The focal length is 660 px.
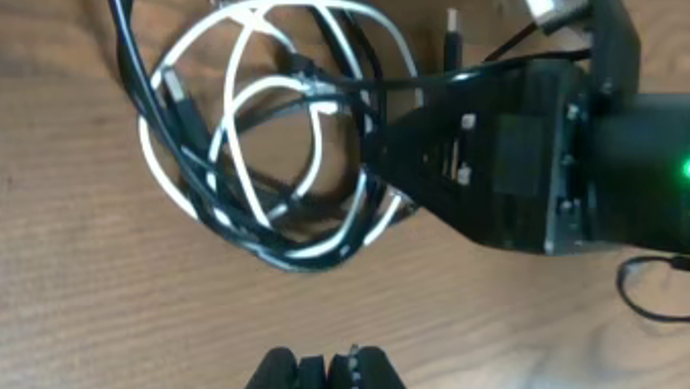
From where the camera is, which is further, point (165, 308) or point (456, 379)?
point (456, 379)

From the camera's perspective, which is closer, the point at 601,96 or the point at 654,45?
the point at 601,96

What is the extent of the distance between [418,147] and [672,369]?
41.1cm

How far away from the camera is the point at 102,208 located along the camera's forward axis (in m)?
0.241

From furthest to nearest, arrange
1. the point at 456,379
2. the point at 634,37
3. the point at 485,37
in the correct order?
the point at 485,37
the point at 456,379
the point at 634,37

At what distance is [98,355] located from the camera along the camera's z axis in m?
0.239

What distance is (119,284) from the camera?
245 mm

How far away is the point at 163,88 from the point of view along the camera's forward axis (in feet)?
0.843

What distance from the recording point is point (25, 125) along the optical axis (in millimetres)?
223

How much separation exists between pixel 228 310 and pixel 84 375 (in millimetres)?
62

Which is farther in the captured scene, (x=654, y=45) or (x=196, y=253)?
(x=654, y=45)

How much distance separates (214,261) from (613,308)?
1.115ft

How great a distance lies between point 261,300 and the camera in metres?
0.287

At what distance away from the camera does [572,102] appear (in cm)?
22.1

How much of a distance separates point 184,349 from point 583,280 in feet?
1.009

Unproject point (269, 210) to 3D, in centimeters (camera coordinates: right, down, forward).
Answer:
(-3.3, 0.7, 29.1)

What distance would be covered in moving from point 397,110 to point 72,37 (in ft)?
0.557

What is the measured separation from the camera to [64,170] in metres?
0.232

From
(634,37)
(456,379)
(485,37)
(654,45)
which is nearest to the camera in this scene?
(634,37)

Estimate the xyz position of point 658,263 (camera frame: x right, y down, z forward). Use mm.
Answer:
(254, 56, 548)

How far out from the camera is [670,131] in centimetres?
20.8

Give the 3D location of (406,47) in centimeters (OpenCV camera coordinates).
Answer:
(3.2, -7.8, 34.7)

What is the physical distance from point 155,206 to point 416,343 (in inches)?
6.45
